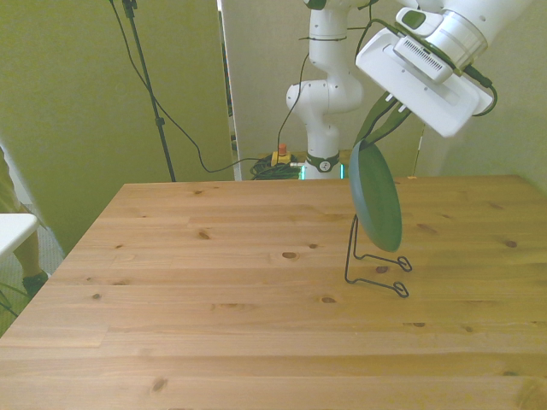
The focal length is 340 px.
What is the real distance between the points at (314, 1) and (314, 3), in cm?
0.8
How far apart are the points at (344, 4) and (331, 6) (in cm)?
3.2
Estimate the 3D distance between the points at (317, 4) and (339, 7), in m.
0.065
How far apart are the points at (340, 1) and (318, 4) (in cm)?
5.6
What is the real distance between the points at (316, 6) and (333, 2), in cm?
4.2
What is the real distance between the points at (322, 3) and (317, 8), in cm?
2.0
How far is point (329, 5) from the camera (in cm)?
83.8
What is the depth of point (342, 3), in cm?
83.8
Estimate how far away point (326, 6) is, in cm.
84.1
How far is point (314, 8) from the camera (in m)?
0.844
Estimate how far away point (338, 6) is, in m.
0.847
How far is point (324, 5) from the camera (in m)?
0.835
